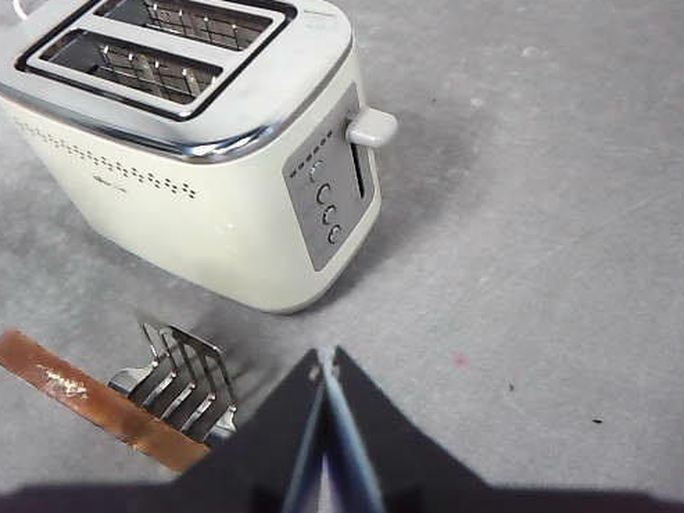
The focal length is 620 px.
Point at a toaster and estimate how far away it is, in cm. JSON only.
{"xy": [193, 107], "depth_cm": 35.2}
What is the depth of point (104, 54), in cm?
43.0
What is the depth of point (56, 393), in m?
0.301
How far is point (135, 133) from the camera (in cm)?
35.2
